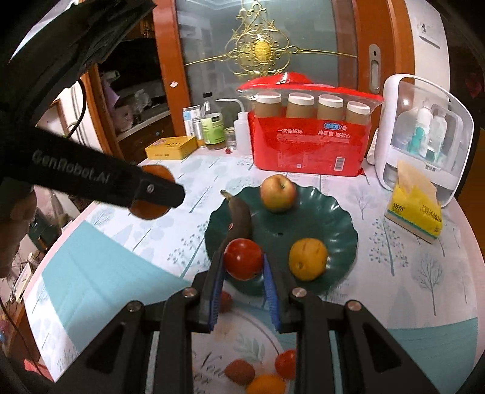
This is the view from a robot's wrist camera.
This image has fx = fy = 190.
Q: If the camera's near clipping plane were pushed steadily outward, which of the dark banana or the red tomato at pixel (242,254) would get clipped first?
A: The red tomato
Q: Assuming they are the same real size, which would fill more of this camera's frame, the red tomato at pixel (242,254) or the dark banana?
A: The red tomato
